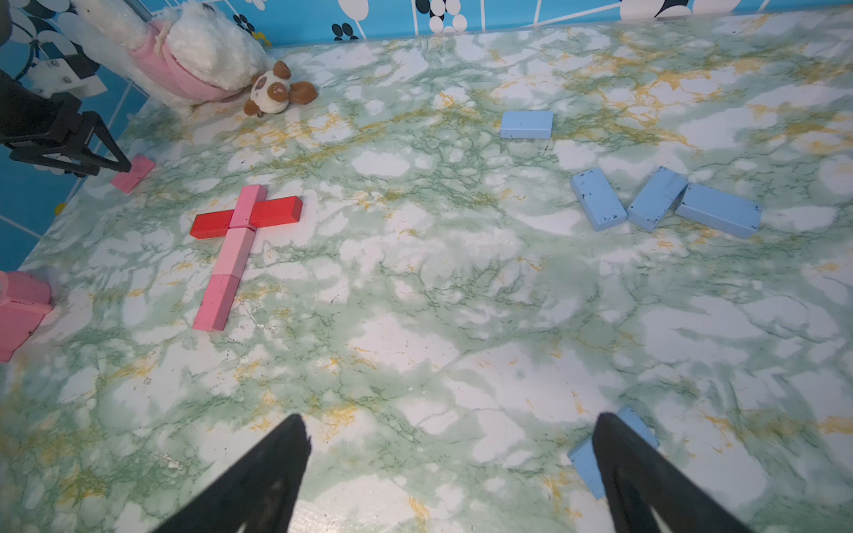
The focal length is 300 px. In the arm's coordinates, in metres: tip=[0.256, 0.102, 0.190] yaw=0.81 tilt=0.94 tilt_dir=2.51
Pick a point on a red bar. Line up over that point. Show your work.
Red bar: at (277, 212)
Spot straight below the gripper: (478, 425)
Error right in the picture: about -0.245 m
Error up in the picture: about 0.221 m
Picture right, in the arm's axes = (cos(yaw), sin(yaw)) = (cos(0.81), sin(0.81)) = (0.689, 0.724)
Picture up, in the arm's axes = (-sin(yaw), cos(yaw)) = (-0.724, 0.689)
Move = error right * picture right + error up * picture up = -0.245 * (0.689, 0.724) + 0.221 * (-0.724, 0.689) = (-0.329, -0.025) m
Goal = tip + move = (0.256, 0.102) + (-0.329, -0.025) = (-0.073, 0.077) m
Distance to move = sqrt((-0.329)^2 + (-0.025)^2) = 0.330 m
Lined up before the move (within 0.02 m)? 0.330 >= 0.02, so no
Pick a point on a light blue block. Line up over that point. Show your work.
Light blue block: at (599, 200)
Spot straight below the gripper: (478, 425)
Error right in the picture: about 0.131 m
Error up in the picture: about 0.191 m
Picture right, in the arm's axes = (cos(yaw), sin(yaw)) = (cos(0.81), sin(0.81)) = (0.689, 0.724)
Picture up, in the arm's axes = (-sin(yaw), cos(yaw)) = (-0.724, 0.689)
Move = error right * picture right + error up * picture up = 0.131 * (0.689, 0.724) + 0.191 * (-0.724, 0.689) = (-0.048, 0.226) m
Goal = tip + move = (0.256, 0.102) + (-0.048, 0.226) = (0.208, 0.328) m
Distance to move = sqrt((-0.048)^2 + 0.226^2) = 0.231 m
Lined up before the move (within 0.02 m)? 0.231 >= 0.02, so no
